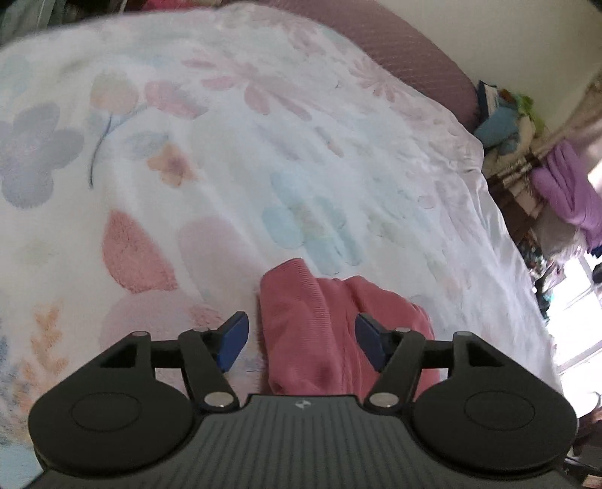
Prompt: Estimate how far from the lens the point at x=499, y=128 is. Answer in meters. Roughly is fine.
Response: roughly 1.38 meters

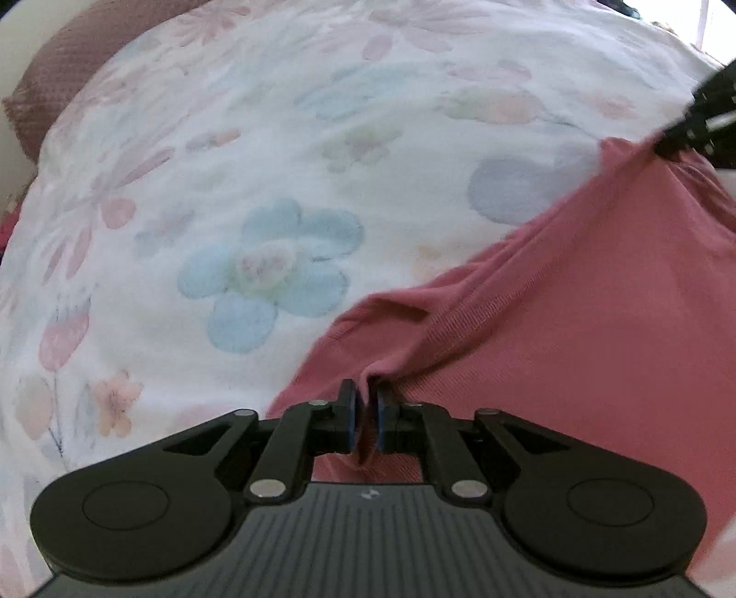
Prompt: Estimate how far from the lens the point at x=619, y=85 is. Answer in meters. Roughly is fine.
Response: roughly 0.28 meters

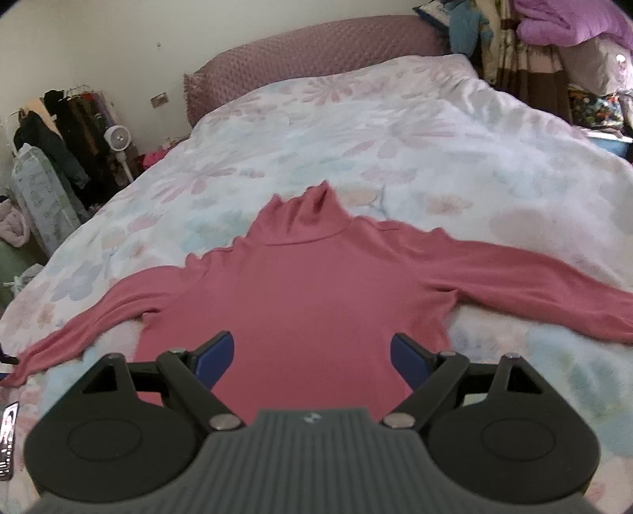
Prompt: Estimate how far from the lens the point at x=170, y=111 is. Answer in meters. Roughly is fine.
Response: roughly 2.08 meters

